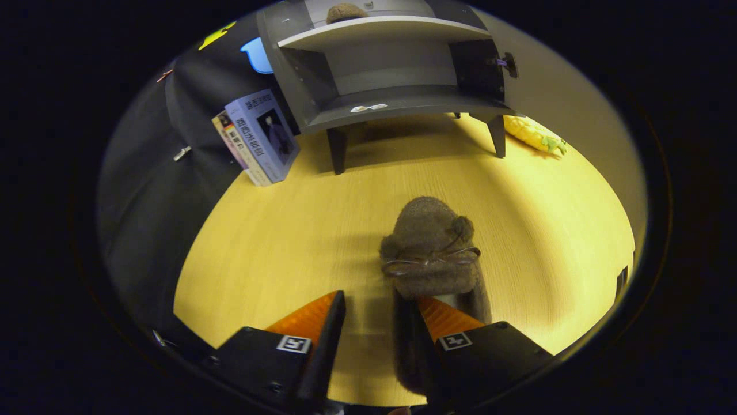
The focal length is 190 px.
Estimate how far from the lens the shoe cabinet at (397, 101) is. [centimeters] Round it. 26
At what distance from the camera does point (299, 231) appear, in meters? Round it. 0.28
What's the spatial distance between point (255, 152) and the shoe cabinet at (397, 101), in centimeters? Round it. 31
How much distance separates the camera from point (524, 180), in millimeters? 250
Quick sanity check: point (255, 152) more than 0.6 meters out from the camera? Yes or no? No.
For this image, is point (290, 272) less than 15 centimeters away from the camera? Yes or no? No.
